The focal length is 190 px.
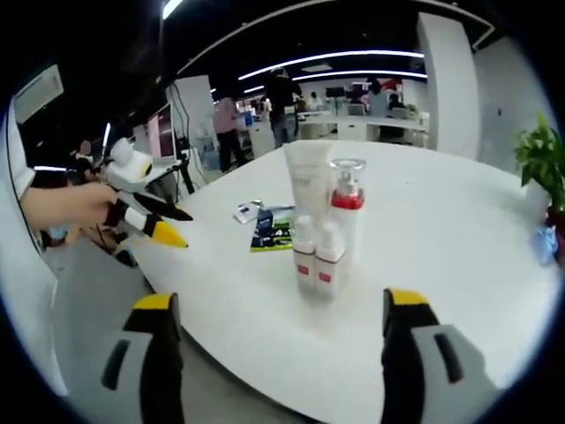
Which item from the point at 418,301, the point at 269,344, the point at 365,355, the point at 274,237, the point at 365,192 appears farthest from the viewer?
the point at 365,192

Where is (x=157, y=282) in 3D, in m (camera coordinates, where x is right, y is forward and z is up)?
(-0.245, 0.288, -0.141)

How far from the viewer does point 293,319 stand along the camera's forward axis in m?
0.21

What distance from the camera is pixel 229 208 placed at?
0.50 metres

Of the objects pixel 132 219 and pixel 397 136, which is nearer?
pixel 132 219

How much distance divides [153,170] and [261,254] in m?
0.65

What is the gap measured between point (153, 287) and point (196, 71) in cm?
525.0

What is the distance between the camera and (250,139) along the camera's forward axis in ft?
10.83

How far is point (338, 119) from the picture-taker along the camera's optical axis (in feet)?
7.66

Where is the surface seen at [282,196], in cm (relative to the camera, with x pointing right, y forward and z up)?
(0.5, 51.0, 4.0)

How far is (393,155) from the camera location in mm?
715

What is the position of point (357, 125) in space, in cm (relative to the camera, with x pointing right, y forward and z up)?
(97.1, 201.9, 107.8)

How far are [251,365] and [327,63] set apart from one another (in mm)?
5826

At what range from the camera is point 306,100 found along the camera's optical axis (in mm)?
4664

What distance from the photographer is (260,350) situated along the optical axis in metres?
0.17

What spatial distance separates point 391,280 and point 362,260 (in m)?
0.06

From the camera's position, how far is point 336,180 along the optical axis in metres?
0.20

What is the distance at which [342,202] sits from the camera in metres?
0.20

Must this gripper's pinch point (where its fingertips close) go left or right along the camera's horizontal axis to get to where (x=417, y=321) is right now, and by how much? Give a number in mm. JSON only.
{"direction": "right", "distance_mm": 50}

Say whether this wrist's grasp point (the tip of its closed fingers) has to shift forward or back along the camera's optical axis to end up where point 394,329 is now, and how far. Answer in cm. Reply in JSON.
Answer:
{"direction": "back", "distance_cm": 6.9}

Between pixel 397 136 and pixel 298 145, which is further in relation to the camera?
pixel 397 136

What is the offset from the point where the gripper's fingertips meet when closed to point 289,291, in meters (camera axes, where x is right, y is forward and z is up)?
(0.000, 0.121, -0.061)

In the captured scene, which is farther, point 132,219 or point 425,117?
point 425,117

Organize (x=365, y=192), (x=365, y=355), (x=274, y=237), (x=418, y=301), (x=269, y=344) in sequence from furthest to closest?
(x=365, y=192) → (x=274, y=237) → (x=269, y=344) → (x=365, y=355) → (x=418, y=301)

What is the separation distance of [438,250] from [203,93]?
17.380 feet

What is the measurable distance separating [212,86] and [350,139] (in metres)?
4.14

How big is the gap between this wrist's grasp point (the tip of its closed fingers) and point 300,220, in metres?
0.08
